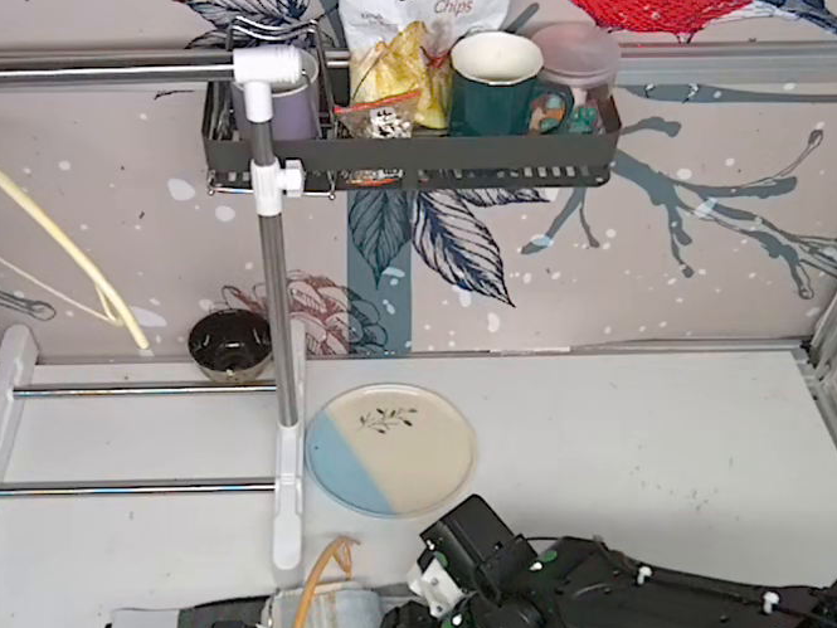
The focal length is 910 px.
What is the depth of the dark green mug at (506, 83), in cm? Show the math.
Opposite edges: (448, 83), (564, 83)
Real size ≈ 10.9 cm
Size in the image = 564 - 448 = 116 px
Depth = focal length × real size / size in the image = 910 × 10.9 / 116 = 85.5 cm
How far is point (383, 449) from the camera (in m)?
1.137
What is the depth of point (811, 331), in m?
1.267
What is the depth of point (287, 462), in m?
1.080
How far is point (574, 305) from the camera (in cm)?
125.3
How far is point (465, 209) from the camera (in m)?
1.151
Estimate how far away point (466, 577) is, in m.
0.764
